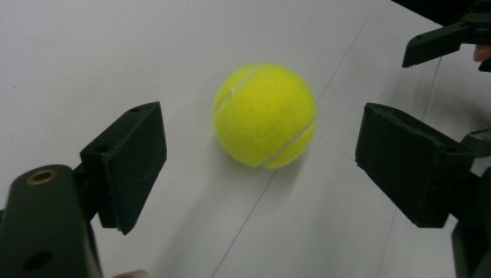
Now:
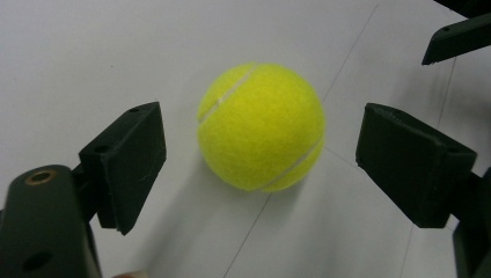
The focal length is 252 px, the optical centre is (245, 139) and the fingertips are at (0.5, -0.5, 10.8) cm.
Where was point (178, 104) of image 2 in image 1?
[195, 101]
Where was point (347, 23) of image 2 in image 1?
[341, 34]
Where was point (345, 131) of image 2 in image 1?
[338, 125]
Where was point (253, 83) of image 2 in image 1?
[258, 77]
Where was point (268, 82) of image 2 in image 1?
[270, 76]
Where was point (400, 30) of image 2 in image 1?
[388, 40]
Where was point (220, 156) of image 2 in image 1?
[233, 135]
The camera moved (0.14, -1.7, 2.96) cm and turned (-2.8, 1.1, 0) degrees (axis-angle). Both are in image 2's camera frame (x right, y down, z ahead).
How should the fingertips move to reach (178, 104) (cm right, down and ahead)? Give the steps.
Match in image 1: (195, 101)
Lens distortion: small
Corrected for the turn = (195, 101) rotated by (2.8, -1.1, 0) degrees = (189, 88)
Shift in y = 88 - 104 = -16 px
Pixels from centre = 88 - 139 = -51 px
Depth = (focal length * move down - pixels from centre * move ahead) / shift = (252 * (-1.7) - (-51) * 2.96) / (-16) = (-428.4 - (-150.96)) / (-16) = -277.44 / (-16) = 17.3 cm
Right of the camera = (x - centre x) * depth / focal length = (178 - 245) * 17.3 / 252 = -4.6 cm
Down from the camera = (y - centre y) * depth / focal length = (104 - 139) * 17.3 / 252 = -2.4 cm
From the fingertips = (right, down, depth) - fingertips = (-4.6, -2.4, 17.3) - (0.5, -0.5, 10.8) = (-5.1, -1.9, 6.5) cm
Between the fingers? no
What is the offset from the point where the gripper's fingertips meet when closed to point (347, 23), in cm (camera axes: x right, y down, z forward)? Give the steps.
Match in image 1: (341, 34)
Lens distortion: small
Corrected for the turn = (341, 34) rotated by (2.8, -1.1, 0) degrees = (338, 20)
Shift in x = 338 - 347 = -9 px, too small to triangulate
Depth ≈ 24.2 cm
Right of the camera = (x - centre x) * depth / focal length = (347 - 245) * 24.2 / 252 = 9.8 cm
Down from the camera = (y - centre y) * depth / focal length = (23 - 139) * 24.2 / 252 = -11.1 cm
From the fingertips = (right, down, depth) - fingertips = (9.8, -11.1, 24.2) - (0.5, -0.5, 10.8) = (9.3, -10.6, 13.4) cm
Between the fingers? no
